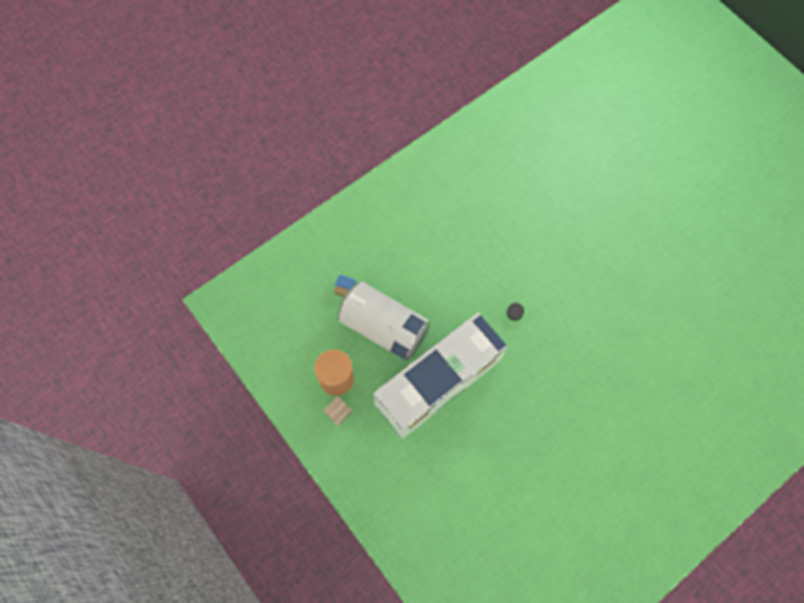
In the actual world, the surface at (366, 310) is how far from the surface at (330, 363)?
around 9.1 centimeters

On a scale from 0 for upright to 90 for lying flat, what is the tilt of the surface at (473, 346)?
around 90°

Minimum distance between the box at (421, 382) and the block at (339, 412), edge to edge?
around 3.4 centimeters

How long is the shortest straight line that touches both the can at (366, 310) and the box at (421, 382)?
around 1.7 centimeters

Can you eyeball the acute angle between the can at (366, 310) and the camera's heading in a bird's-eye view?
around 61°

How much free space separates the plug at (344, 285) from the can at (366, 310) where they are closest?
around 0.7 centimeters

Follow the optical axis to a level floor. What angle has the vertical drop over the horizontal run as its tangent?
around 71°

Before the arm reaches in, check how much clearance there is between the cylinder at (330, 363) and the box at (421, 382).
around 4.3 centimeters

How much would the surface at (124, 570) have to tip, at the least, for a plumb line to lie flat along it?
around 0°

